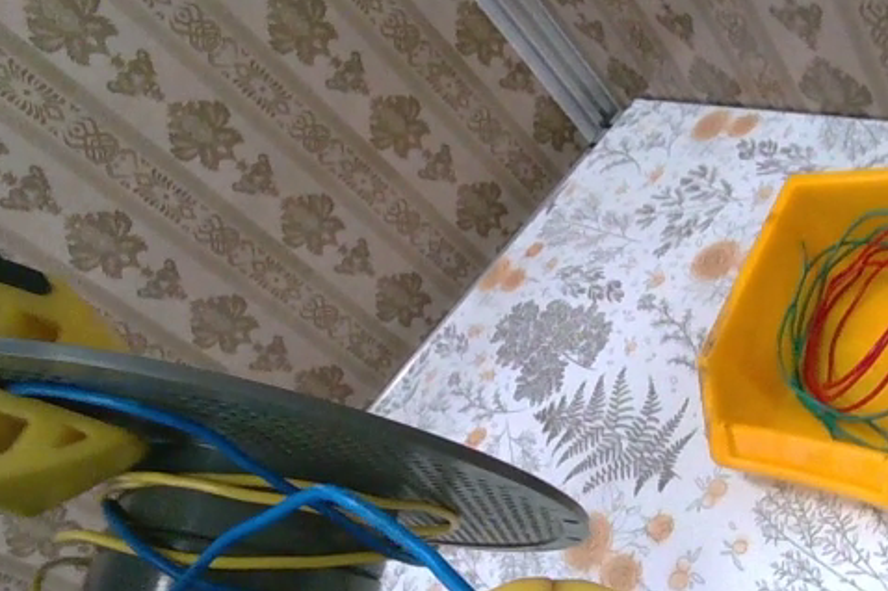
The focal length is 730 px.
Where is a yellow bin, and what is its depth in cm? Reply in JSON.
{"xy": [764, 432], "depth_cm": 39.9}
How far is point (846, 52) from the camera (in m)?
0.518
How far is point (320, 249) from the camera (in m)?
0.791
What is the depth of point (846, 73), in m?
0.536
